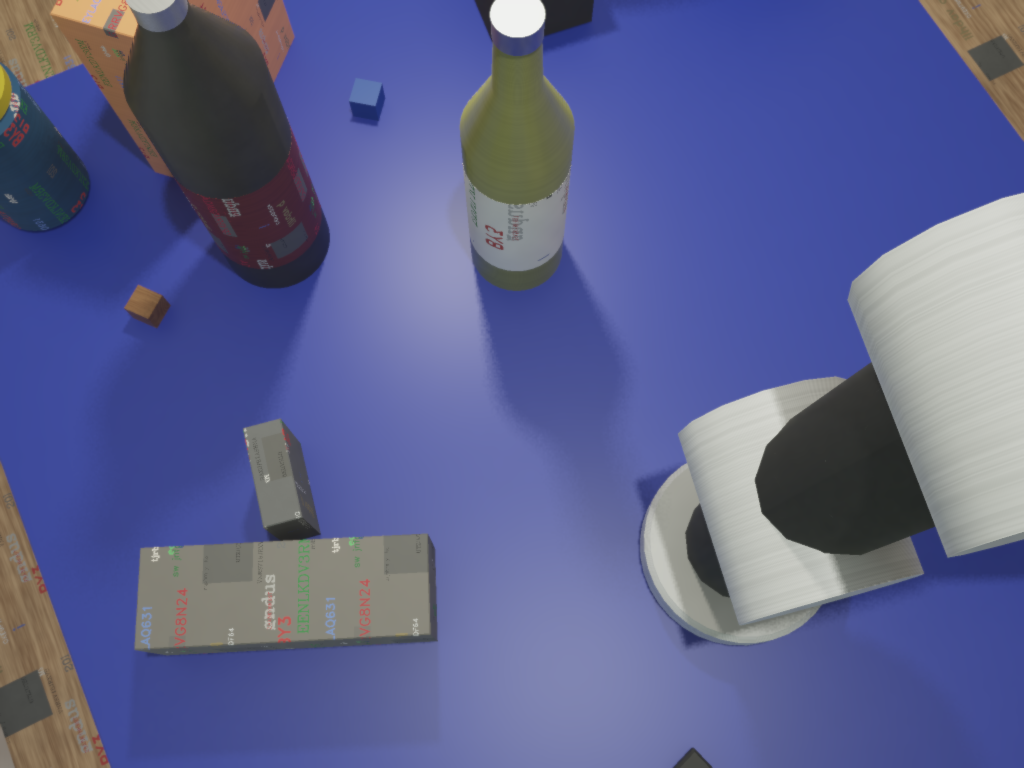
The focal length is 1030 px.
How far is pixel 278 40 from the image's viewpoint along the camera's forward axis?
884mm

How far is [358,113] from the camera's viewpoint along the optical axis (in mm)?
885

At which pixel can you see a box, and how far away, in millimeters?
(286, 595), 698 millimeters

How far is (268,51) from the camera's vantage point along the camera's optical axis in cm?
87.1

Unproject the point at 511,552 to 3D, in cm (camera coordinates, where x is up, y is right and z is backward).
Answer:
(-12.7, 0.0, -77.6)

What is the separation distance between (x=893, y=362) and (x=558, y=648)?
0.418m

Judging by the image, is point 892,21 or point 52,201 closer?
point 52,201

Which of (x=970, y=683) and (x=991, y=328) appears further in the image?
(x=970, y=683)

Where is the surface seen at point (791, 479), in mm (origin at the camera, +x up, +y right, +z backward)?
(-49, 142, -523)

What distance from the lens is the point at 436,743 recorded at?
73.4 centimetres

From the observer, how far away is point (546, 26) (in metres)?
0.902

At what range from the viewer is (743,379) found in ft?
2.681

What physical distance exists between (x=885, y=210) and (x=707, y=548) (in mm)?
367

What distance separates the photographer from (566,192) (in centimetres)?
73.0

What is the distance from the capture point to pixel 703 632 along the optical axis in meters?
0.727

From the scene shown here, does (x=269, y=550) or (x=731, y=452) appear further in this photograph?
(x=269, y=550)

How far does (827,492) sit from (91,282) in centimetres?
62.3

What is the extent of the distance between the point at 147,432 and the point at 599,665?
1.287 feet
